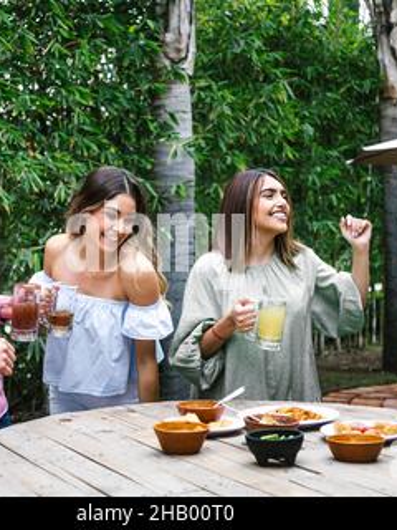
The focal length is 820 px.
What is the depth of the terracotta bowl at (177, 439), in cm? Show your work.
Opposite edges: (153, 432), (207, 432)
Physical size ≈ 12.5 cm
Size in pixels = 207 - 153 = 54 px
Depth = focal length × physical size / size in pixels = 820 × 12.5 / 54 = 189.8 cm
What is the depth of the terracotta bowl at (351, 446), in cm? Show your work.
Opposite edges: (325, 441), (384, 444)
Physical size ≈ 13.0 cm
Size in pixels = √((384 - 325)² + (444 - 441)²) = 59 px
Depth = focal length × physical size / size in pixels = 820 × 13.0 / 59 = 180.7 cm
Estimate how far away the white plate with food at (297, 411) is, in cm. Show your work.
Opposite edges: (239, 413), (338, 418)
Physical size ≈ 27.1 cm
Size in pixels = √((338 - 239)² + (418 - 413)²) = 99 px
Depth = focal length × physical size / size in pixels = 820 × 27.1 / 99 = 224.5 cm
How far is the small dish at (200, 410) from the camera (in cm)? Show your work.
Opposite edges: (177, 409), (223, 409)
Physical size ≈ 12.3 cm
Size in pixels = 223 - 177 = 46 px
Depth = focal length × physical size / size in pixels = 820 × 12.3 / 46 = 219.3 cm
